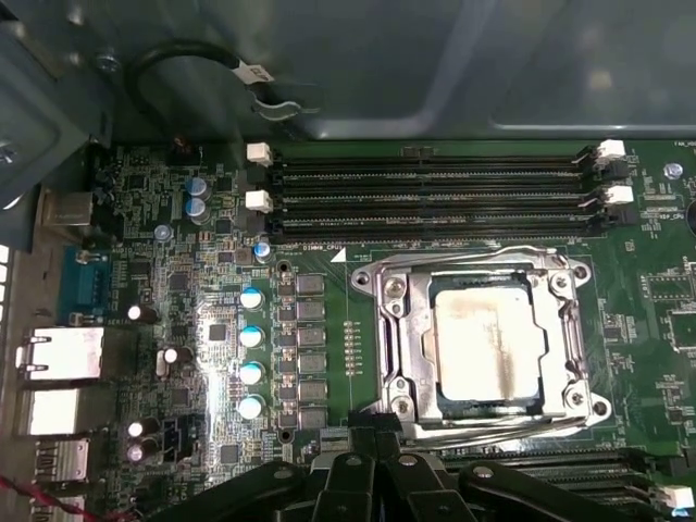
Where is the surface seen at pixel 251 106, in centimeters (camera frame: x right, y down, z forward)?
(-3.8, -6.3, 16.9)

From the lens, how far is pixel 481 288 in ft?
0.577

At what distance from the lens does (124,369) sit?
161mm

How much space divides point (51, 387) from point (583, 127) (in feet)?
0.773

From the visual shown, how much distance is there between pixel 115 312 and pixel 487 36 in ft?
0.563

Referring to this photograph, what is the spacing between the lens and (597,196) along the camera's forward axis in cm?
18.2

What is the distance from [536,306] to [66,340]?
175mm

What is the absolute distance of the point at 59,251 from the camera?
0.530ft

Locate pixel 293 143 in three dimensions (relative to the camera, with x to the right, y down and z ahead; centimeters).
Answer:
(-2.5, -5.5, 19.3)

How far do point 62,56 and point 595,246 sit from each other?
210 mm

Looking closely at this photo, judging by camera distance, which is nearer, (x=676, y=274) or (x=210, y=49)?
(x=210, y=49)

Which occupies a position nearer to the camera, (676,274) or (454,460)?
(454,460)

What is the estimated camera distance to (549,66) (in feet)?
0.501

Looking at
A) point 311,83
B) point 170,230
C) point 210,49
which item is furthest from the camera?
point 170,230

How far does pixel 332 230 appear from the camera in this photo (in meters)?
0.183

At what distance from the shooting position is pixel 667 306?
187mm

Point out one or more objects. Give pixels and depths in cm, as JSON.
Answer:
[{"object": "cpu", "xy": [485, 349], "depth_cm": 17.1}, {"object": "green motherboard", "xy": [315, 326], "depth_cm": 17.2}, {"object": "metal-framed socket", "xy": [397, 326], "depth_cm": 17.4}]

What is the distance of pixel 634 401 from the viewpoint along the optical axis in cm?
17.7
